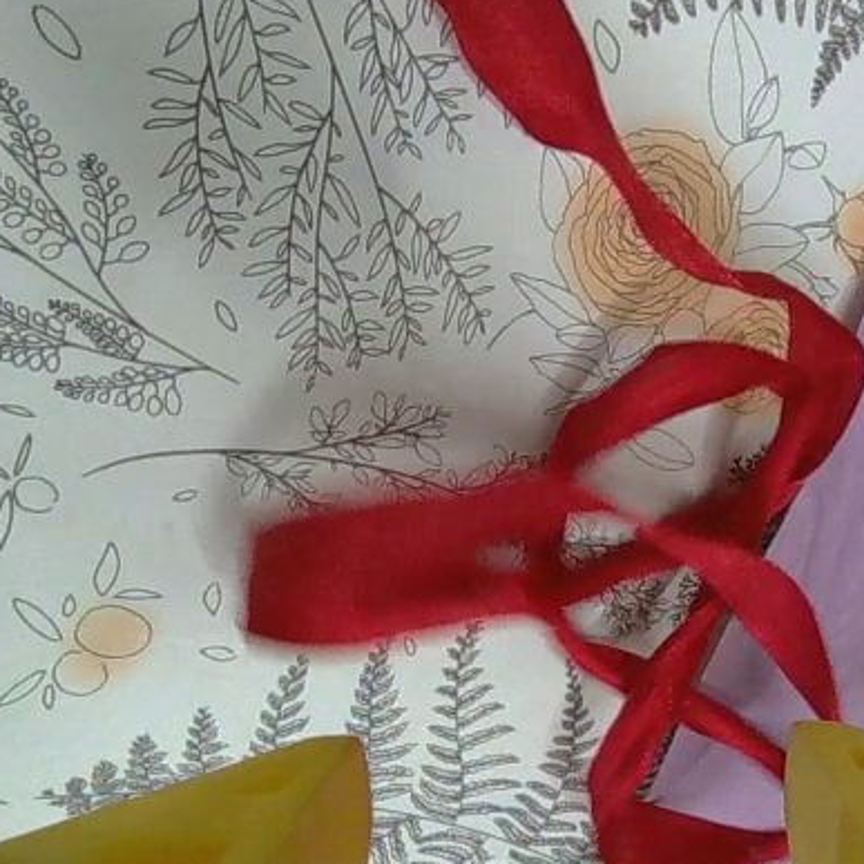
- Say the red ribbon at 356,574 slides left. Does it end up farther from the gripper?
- yep
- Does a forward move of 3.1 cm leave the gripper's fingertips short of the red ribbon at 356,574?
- yep
